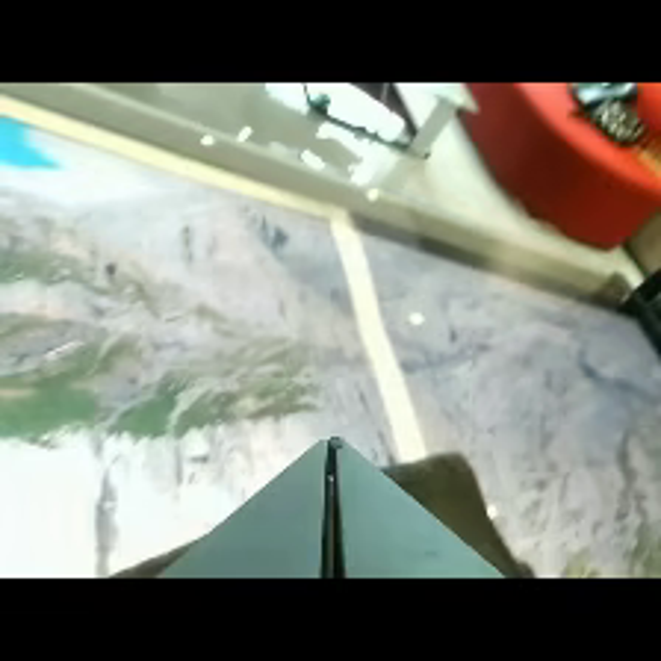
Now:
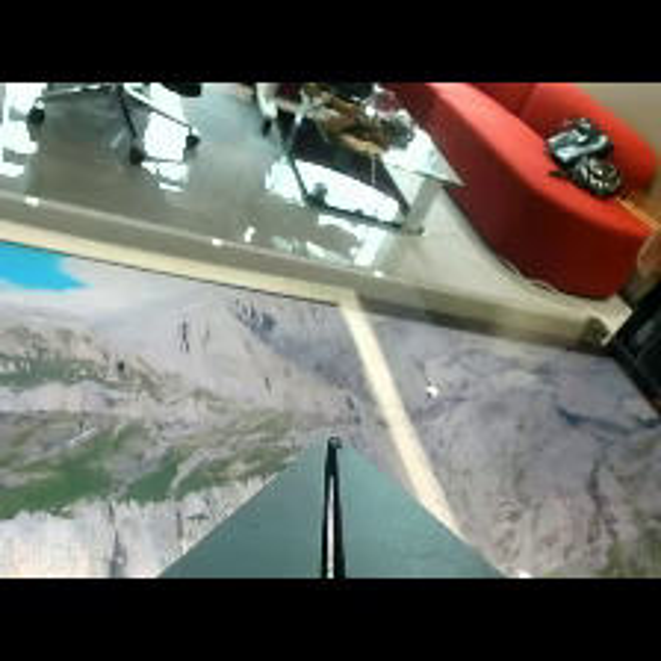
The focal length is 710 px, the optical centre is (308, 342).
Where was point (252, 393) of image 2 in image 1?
[262, 318]
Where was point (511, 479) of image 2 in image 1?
[539, 443]
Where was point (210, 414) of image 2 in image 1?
[215, 337]
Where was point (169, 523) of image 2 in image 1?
[167, 464]
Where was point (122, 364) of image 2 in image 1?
[112, 267]
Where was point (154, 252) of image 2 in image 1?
[155, 141]
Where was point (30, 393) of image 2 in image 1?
[1, 291]
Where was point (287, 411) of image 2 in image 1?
[302, 343]
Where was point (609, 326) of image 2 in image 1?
[631, 282]
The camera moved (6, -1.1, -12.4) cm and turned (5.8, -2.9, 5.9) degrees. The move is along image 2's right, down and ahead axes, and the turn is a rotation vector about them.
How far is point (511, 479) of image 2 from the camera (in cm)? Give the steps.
In image 1: (539, 443)
Lens distortion: small
With the camera's turn undone = (539, 443) rotated by (-5.8, 2.9, -5.9) degrees = (597, 493)
Parallax in x = 597 - 511 = 86 px
Pixels from centre = 597 - 308 = 289 px
Depth = (focal length * move right - pixels from centre * move ahead) / parallax = (710 * 6 - 289 * (-12.4)) / 86 = (4260 - (-3583.6)) / 86 = 7843.6 / 86 = 91.2 cm
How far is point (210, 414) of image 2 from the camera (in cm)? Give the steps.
In image 1: (215, 337)
Lens distortion: small
With the camera's turn undone = (215, 337) rotated by (-5.8, 2.9, -5.9) degrees = (255, 417)
Parallax in x = 255 - 210 = 45 px
Pixels from centre = 255 - 308 = -53 px
Depth = (focal length * move right - pixels from centre * move ahead) / parallax = (710 * 6 - (-53) * (-12.4)) / 45 = (4260 - 657.2) / 45 = 3602.8 / 45 = 80.1 cm
